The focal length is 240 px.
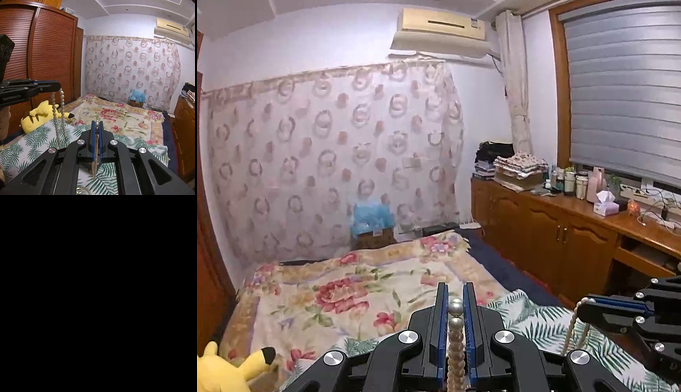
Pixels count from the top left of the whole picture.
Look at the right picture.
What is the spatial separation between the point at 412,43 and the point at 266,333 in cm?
220.4

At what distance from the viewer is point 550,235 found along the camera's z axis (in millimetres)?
1495

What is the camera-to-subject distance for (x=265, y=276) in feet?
3.429

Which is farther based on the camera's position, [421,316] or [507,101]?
[507,101]

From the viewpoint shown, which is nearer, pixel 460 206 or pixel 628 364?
pixel 628 364

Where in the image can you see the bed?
(361, 289)

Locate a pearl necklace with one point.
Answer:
(457, 348)

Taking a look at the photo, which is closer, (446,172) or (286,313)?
(286,313)

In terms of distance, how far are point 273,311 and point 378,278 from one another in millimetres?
568

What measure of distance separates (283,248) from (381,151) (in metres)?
1.215

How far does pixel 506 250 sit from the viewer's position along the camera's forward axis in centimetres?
200.1

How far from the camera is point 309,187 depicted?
5.938 feet

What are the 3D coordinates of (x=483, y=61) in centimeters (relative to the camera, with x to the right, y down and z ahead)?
(42.4, -139.3, 217.6)

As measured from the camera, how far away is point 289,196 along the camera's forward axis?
68.55 inches

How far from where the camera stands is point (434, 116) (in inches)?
82.84

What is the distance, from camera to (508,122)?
2336mm

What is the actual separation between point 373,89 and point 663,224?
90.87 inches

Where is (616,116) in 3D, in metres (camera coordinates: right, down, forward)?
(1.237, -0.627, 1.334)

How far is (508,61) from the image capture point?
1.963 m
